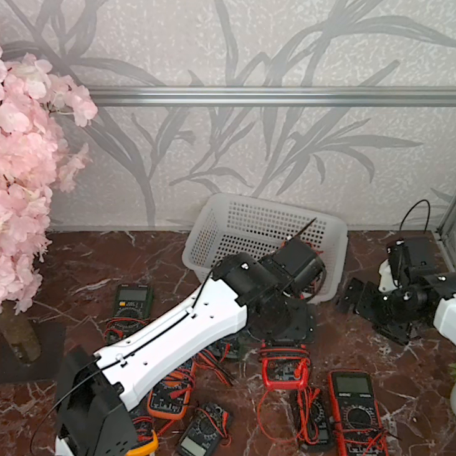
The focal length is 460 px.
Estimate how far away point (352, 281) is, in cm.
81.5
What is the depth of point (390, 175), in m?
1.155
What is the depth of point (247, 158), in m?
1.113
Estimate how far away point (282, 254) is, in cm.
62.9
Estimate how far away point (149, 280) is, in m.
1.131
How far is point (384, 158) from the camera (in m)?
1.115
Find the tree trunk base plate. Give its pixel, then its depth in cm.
(49, 363), 97.7 cm
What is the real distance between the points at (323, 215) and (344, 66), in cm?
34.0
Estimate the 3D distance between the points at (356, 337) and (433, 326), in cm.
41.1
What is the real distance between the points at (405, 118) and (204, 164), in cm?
47.1
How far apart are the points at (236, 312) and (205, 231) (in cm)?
61.6
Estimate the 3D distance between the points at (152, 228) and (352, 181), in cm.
54.1
